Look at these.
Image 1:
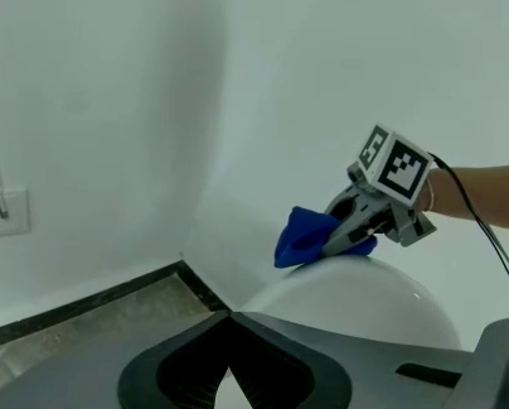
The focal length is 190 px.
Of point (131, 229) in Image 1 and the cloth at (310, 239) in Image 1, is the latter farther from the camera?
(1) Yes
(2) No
2
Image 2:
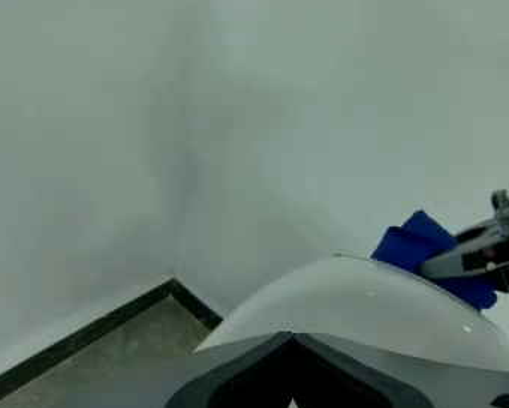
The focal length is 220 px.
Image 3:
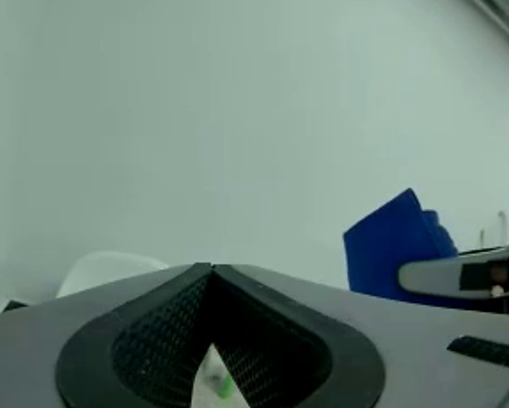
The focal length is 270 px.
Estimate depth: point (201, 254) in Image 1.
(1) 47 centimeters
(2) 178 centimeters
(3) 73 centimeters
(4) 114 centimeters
3
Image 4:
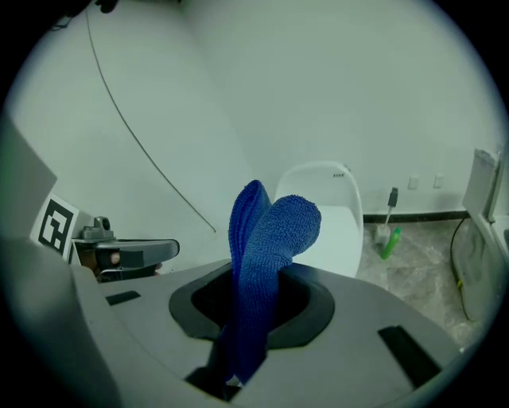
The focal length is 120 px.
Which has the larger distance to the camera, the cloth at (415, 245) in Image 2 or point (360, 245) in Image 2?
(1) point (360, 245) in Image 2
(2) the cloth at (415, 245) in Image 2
1
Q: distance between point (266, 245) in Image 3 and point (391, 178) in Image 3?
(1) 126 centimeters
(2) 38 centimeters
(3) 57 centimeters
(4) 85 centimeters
4
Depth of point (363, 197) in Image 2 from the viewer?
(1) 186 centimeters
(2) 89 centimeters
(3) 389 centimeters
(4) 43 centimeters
4
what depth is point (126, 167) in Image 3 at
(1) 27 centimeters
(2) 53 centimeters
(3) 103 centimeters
3
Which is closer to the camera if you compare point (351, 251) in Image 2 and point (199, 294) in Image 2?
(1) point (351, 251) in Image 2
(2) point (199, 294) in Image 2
1
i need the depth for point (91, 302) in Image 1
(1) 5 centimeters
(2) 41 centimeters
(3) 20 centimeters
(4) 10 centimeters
2
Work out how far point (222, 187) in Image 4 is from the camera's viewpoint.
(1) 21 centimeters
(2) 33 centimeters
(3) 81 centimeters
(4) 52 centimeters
3
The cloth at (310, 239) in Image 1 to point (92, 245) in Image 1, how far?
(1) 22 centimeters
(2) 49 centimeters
2
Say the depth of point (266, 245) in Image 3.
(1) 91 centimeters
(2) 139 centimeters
2
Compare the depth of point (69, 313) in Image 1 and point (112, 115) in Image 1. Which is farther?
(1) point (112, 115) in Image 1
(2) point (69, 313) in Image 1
2
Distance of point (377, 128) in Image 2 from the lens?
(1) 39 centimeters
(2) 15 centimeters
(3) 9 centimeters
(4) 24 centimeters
1
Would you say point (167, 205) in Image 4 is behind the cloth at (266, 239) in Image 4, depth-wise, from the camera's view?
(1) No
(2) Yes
2
